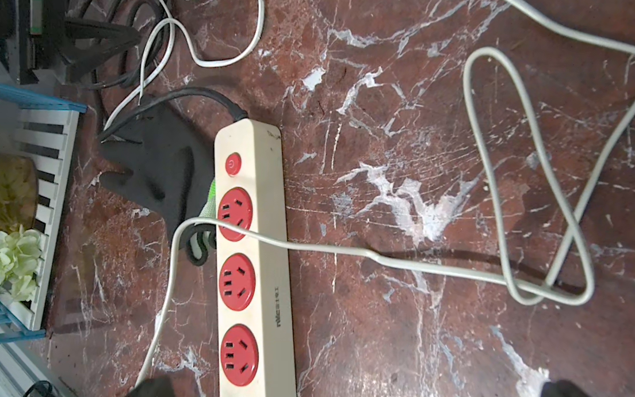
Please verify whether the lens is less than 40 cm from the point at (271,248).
Yep.
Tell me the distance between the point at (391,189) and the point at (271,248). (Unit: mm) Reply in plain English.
Straight-line distance, the point at (391,189) to the point at (271,248): 95 mm.
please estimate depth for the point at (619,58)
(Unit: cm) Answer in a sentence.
The point at (619,58) appears at a camera distance of 16.9 cm.
